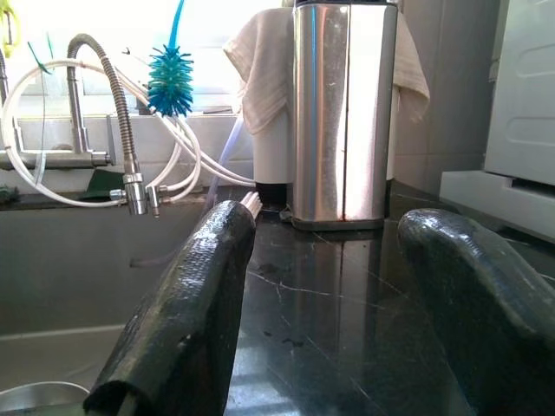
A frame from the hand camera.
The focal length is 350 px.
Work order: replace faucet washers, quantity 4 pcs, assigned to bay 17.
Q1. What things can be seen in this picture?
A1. There is a sink, a coiled-neck faucet, a white hose, a bristly brush, a shiny metal container, cloths, a dark countertop and two black gripper fingers.

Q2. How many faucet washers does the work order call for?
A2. The work order calls for 4 pcs of faucet washers.

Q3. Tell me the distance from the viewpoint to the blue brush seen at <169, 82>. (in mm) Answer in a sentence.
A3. Its depth is about 419 millimetres.

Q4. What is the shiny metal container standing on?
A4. The dark countertop

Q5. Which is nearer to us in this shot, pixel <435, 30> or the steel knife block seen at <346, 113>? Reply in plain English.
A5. The steel knife block seen at <346, 113>, by the look of it.

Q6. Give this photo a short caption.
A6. Gripper over a kitchen counter by a sink

